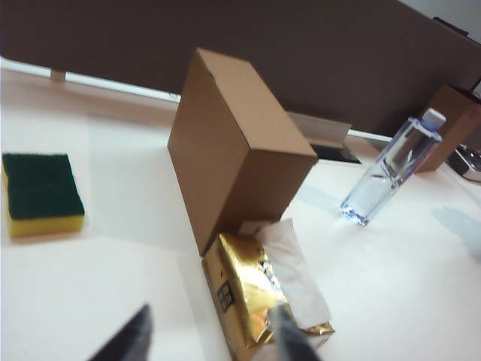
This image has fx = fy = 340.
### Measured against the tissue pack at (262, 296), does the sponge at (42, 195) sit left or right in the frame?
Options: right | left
left

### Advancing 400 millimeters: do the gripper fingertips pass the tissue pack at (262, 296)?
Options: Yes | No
Yes

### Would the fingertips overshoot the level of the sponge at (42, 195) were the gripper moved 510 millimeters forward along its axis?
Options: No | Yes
Yes

